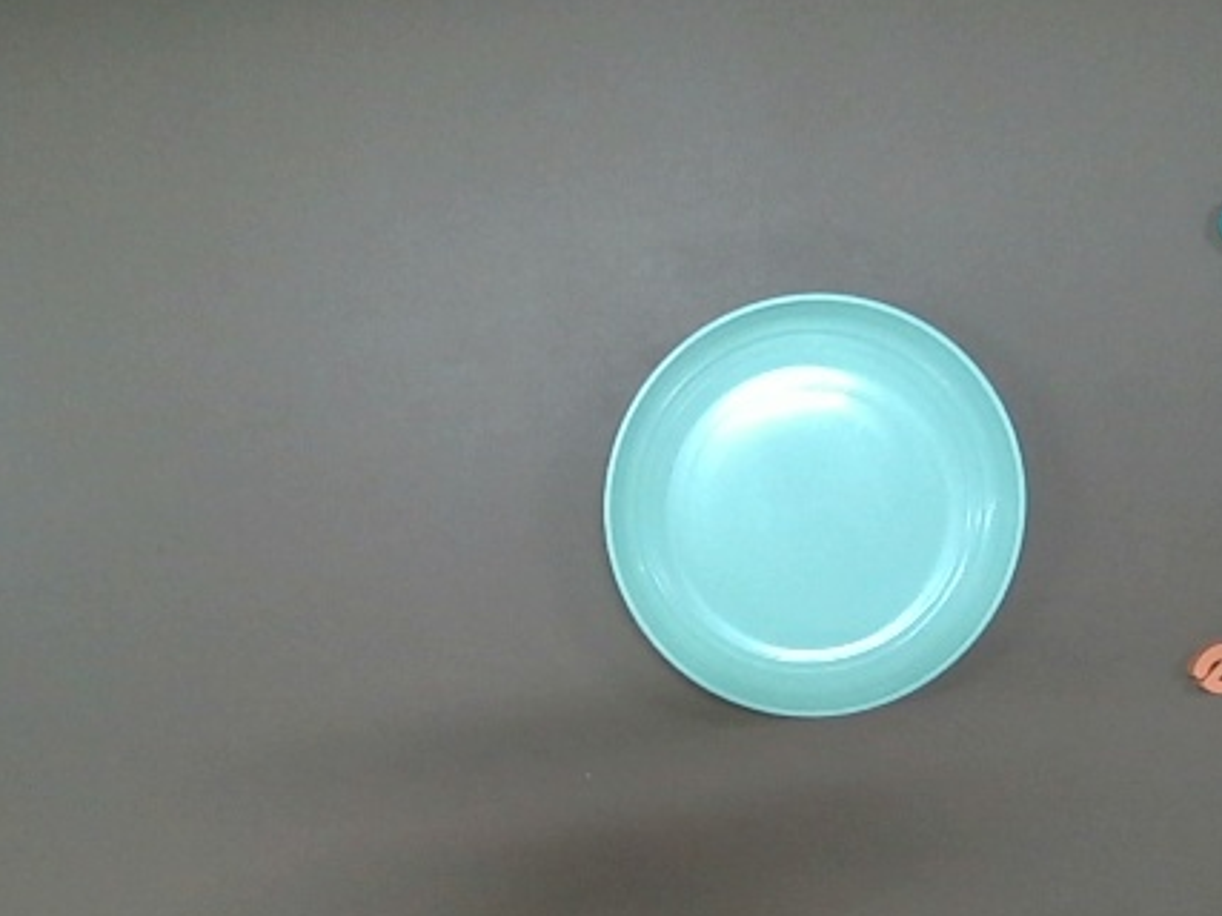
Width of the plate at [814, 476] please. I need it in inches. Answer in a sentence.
I'd put it at 7.8 inches.
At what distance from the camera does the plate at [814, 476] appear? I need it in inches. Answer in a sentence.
It's about 21.1 inches away.
